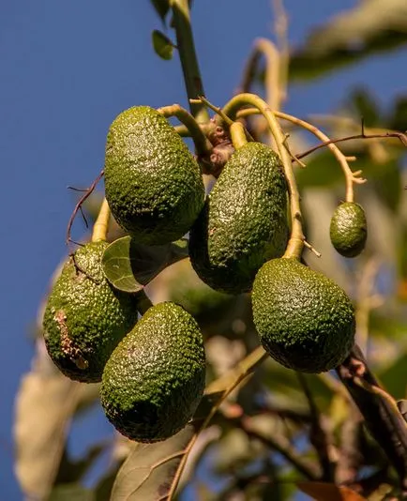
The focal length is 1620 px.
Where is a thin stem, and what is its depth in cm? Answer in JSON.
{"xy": [286, 162], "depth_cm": 109.3}
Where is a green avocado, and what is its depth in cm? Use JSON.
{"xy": [242, 220], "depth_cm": 106.1}
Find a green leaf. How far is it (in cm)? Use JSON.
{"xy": [139, 262], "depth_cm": 111.2}
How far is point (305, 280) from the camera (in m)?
1.024
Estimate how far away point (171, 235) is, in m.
1.073
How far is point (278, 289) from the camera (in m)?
1.021
